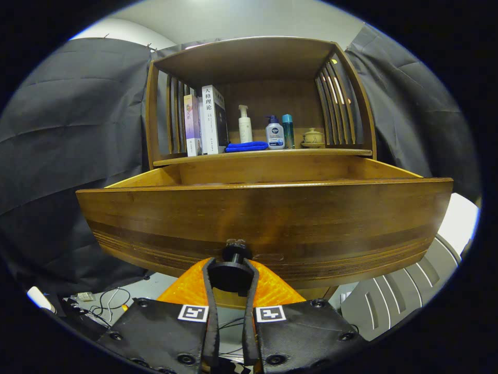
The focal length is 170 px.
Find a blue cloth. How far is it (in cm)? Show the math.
Location: (253, 146)
Opposite edges: (225, 148), (268, 145)
Apparent span = √((268 - 225)² + (148 - 145)²) = 43 px
Real span ≈ 13.4 cm
Distance = focal length × real span / apparent span = 170 × 13.4 / 43 = 53.0 cm
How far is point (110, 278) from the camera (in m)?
0.75
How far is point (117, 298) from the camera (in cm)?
68.8
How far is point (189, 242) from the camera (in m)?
0.16
